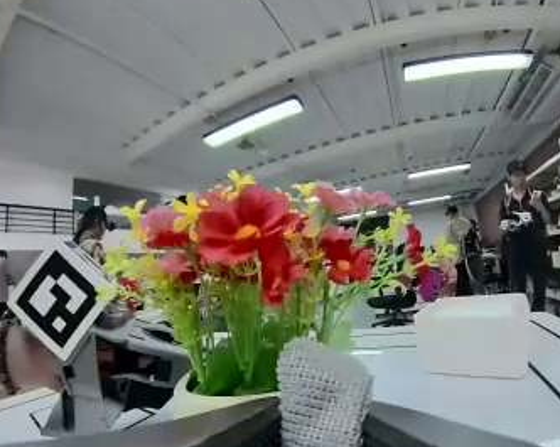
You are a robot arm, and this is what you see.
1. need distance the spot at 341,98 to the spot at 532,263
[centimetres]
279.8
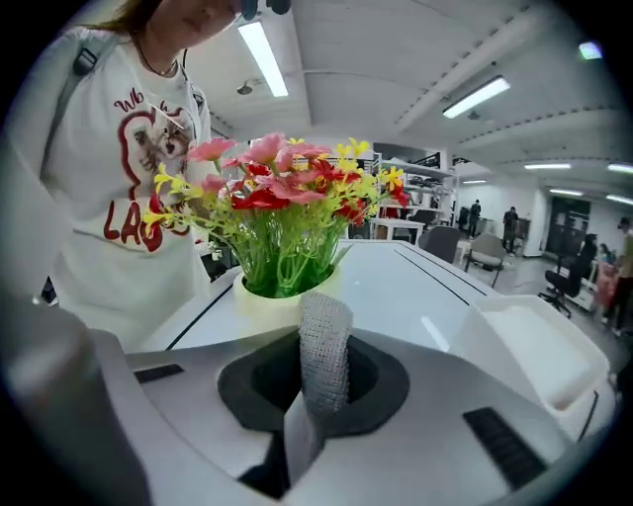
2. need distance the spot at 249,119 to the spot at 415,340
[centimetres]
414.1
